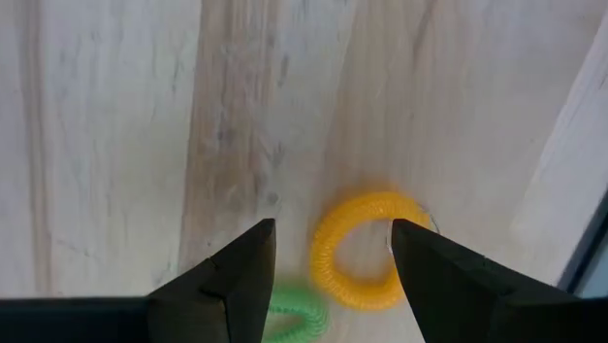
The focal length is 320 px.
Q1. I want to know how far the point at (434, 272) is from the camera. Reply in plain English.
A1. 0.077 m from the camera.

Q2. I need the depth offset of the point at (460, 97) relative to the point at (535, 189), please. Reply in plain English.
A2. Estimated -0.022 m.

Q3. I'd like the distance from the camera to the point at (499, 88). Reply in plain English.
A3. The depth is 0.116 m.

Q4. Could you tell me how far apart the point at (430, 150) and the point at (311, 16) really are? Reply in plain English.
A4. ~0.065 m

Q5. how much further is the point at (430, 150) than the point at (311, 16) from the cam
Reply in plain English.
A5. By about 0.023 m.

